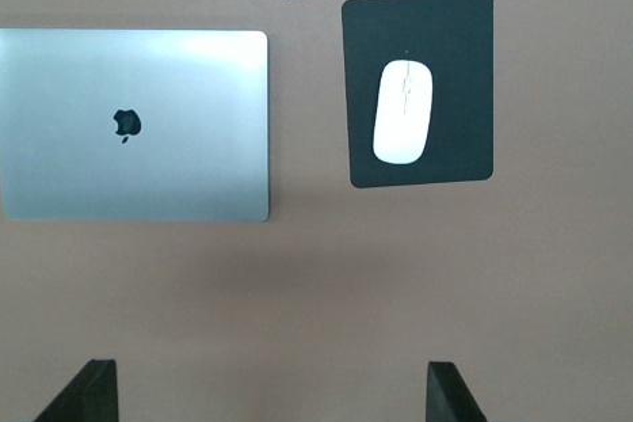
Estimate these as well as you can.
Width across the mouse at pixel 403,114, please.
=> 59 mm
